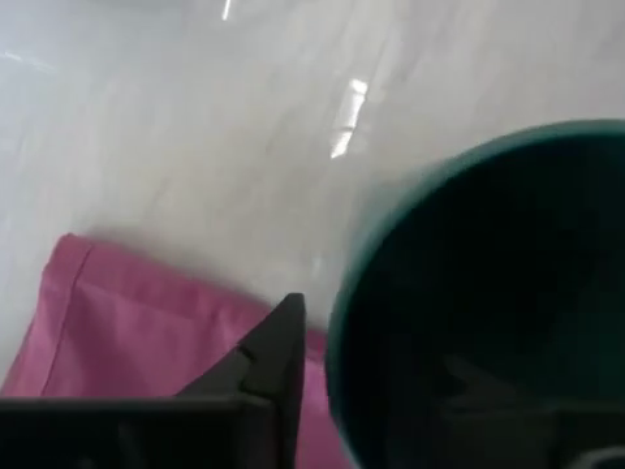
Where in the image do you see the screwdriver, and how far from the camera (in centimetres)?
I can't answer that: there isn't a screwdriver in the photo.
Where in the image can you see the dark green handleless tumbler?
(521, 279)
